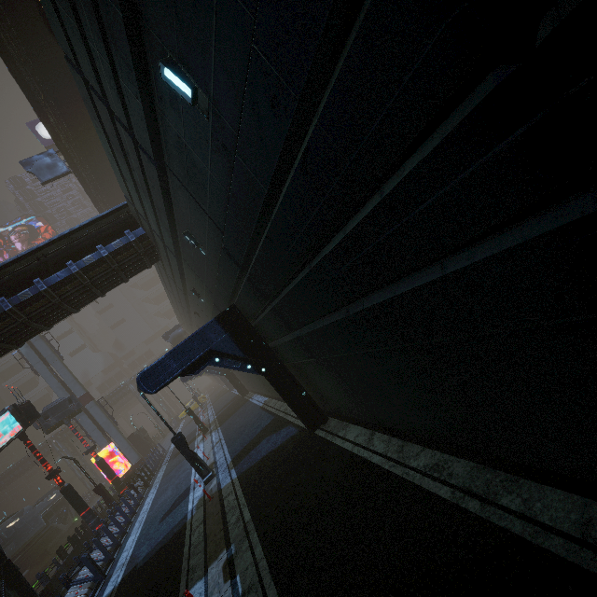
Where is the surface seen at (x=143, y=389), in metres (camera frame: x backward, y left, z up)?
(-8.43, 4.39, -2.57)

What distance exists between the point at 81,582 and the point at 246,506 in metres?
8.85

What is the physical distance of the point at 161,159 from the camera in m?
7.02

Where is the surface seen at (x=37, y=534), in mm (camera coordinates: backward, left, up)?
(-27781, 24265, -21921)

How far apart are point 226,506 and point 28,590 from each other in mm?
10070

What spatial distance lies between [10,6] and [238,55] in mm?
20400

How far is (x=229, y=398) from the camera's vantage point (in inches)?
1291

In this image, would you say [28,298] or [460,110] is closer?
[460,110]

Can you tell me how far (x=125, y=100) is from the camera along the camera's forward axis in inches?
237

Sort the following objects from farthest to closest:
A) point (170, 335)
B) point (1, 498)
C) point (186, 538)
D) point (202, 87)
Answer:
1. point (1, 498)
2. point (170, 335)
3. point (186, 538)
4. point (202, 87)

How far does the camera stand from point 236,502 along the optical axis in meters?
9.40

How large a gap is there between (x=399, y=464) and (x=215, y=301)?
8.78m

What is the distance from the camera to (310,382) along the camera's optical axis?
975cm

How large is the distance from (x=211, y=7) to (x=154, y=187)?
605 centimetres

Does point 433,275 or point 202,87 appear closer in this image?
point 433,275

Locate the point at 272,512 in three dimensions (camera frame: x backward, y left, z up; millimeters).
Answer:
(-7449, 640, -5342)

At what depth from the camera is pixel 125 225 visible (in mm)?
13867

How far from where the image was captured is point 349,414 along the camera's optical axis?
8656 millimetres

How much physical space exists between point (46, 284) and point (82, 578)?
11.7 metres

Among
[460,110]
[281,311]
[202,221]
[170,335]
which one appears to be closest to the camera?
[460,110]

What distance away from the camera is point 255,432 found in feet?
47.8

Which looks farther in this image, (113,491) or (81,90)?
(113,491)

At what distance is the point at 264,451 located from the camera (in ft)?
37.8
